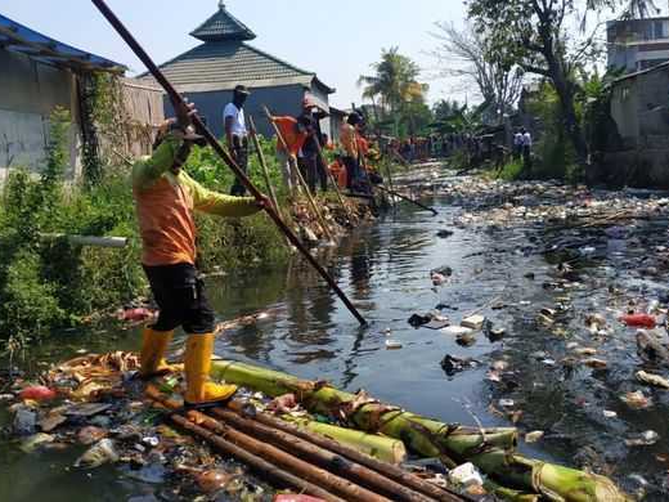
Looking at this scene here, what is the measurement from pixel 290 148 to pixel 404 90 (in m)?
41.4

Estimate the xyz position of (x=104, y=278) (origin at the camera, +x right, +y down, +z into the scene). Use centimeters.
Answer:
(-247, 30, 780)

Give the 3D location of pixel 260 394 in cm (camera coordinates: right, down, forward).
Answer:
(-49, 96, 487)

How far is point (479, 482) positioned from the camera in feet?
10.9

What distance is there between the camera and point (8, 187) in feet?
23.8

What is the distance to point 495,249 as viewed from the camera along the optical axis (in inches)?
429

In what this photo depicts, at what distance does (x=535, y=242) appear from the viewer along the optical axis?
11.2m

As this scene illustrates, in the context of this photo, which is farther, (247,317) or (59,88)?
(59,88)

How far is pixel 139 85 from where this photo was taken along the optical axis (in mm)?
13409

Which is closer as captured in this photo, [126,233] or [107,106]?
[126,233]

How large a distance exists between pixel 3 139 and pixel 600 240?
27.7 ft

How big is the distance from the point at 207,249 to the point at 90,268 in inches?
92.9

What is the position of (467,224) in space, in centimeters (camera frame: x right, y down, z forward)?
(259, -51, 1424)

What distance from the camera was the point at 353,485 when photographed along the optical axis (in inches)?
124

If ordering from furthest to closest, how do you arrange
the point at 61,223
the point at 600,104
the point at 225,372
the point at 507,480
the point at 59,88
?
1. the point at 600,104
2. the point at 59,88
3. the point at 61,223
4. the point at 225,372
5. the point at 507,480

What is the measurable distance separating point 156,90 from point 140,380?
9966 millimetres

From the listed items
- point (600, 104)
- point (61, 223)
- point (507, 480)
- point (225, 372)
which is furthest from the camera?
point (600, 104)

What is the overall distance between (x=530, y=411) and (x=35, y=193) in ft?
17.0

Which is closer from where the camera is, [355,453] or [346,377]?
[355,453]

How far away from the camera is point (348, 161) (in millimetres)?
16052

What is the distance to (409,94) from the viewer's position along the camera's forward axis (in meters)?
53.7

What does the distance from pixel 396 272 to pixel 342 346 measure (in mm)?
3552

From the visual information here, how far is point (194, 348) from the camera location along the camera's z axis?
4.43 m
